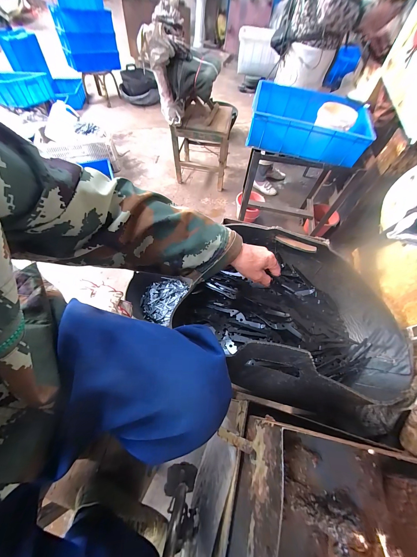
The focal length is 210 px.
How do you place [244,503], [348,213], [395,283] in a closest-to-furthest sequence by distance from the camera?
[244,503]
[395,283]
[348,213]

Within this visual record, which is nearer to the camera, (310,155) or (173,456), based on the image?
(173,456)

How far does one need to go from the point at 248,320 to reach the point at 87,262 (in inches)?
12.92

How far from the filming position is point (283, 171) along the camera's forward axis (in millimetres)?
2213

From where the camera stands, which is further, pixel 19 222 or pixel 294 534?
pixel 294 534

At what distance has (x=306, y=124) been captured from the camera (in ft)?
2.84

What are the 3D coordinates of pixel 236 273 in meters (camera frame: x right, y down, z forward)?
(0.071, -0.012, 0.535)

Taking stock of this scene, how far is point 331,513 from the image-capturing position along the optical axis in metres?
0.32

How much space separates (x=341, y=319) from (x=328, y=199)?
1668 mm

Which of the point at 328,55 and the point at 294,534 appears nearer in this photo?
the point at 294,534

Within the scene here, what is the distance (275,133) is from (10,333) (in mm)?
1119

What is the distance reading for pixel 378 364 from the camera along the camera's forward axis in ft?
1.38

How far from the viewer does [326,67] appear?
1.10 metres

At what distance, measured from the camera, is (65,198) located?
22.7 cm

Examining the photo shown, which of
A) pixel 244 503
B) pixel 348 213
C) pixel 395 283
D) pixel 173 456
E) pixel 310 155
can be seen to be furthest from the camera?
pixel 348 213

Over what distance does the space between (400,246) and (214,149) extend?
1899 millimetres

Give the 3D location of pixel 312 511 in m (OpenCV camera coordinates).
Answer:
(0.165, 0.369, 0.333)

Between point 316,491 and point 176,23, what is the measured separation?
211.8 centimetres

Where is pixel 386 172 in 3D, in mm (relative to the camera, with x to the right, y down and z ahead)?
(978, -581, 1150)

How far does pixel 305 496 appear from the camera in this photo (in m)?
0.35

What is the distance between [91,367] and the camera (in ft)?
0.79

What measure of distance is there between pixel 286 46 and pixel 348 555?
1.81 meters

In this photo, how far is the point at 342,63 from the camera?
53.33 inches
